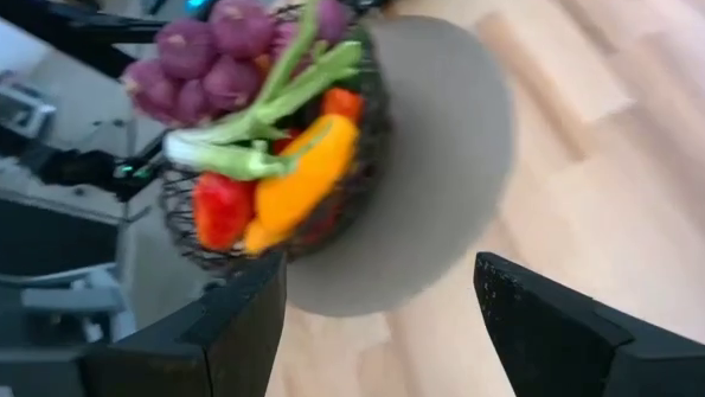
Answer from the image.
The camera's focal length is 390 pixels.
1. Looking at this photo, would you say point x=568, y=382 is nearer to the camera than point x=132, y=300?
yes
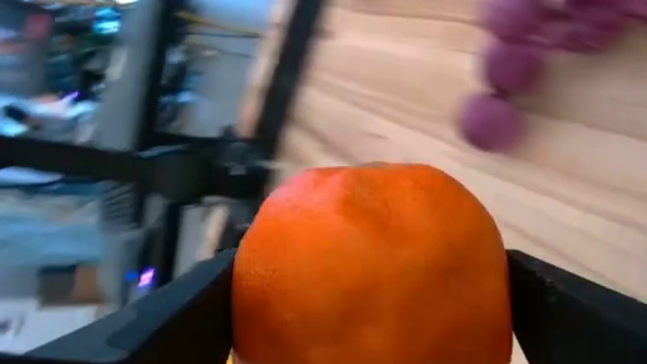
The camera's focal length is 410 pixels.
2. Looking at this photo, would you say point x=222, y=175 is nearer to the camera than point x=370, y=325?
no
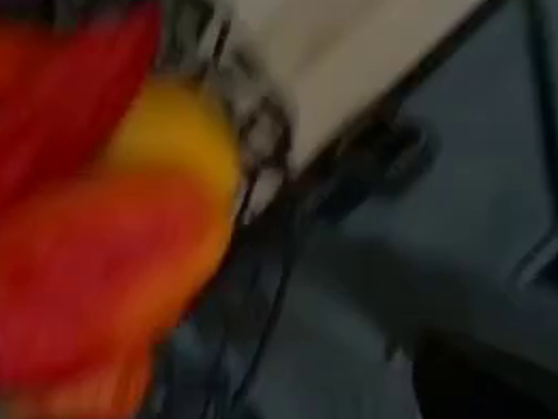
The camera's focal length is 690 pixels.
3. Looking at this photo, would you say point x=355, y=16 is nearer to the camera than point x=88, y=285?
no
